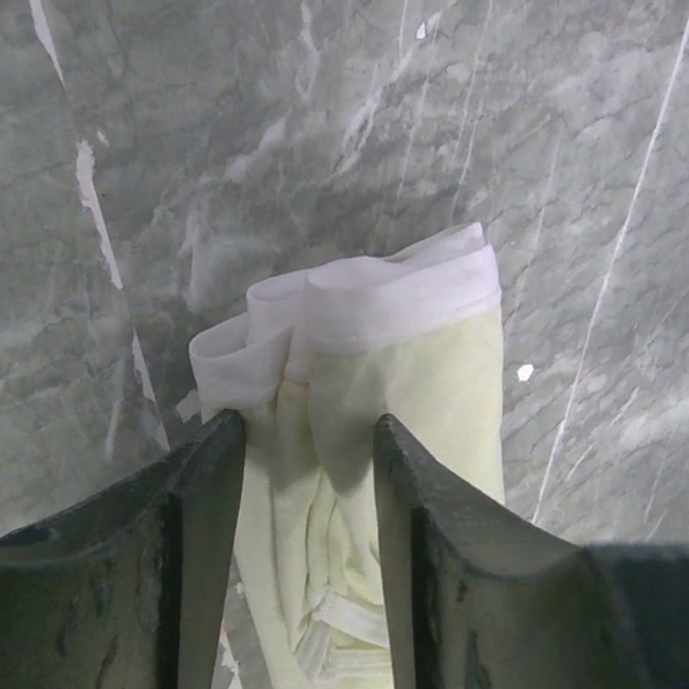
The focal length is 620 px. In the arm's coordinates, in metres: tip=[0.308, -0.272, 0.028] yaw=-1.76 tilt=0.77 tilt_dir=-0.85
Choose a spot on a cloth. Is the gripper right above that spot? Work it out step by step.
Cloth: at (365, 340)
Where the gripper would land: (306, 421)
Error right in the image ≈ 0.007 m
Error up in the image ≈ 0.023 m
Image right, in the arm's axes = (cos(yaw), sin(yaw)) = (cos(-1.76), sin(-1.76)) = (-0.188, -0.982)
Image up, in the arm's axes = (-sin(yaw), cos(yaw)) = (0.982, -0.188)
Move = error right × image right + error up × image up = 0.007 × (-0.188, -0.982) + 0.023 × (0.982, -0.188) = (0.021, -0.011) m
New position = tip + move = (0.308, -0.272) + (0.021, -0.011) = (0.329, -0.283) m
Length of the move = √(0.021² + (-0.011)²) = 0.024 m
Lined up (within 0.02 m)? 0.024 ≥ 0.02, so no
